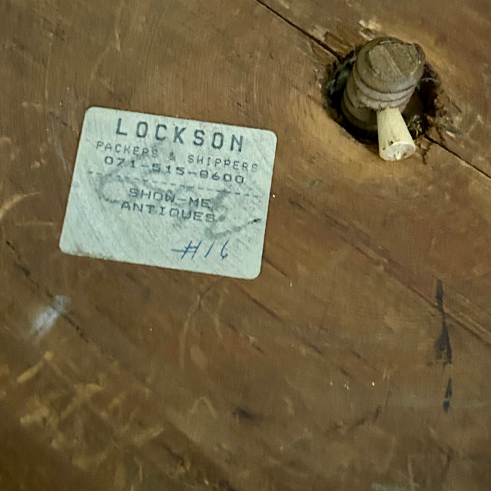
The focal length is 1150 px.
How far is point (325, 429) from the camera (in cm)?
28.0
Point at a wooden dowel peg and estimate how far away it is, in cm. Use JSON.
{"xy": [384, 92], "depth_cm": 28.7}
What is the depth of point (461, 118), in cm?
30.6
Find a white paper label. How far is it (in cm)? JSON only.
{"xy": [170, 192], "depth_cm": 30.0}
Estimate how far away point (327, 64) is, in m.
0.31
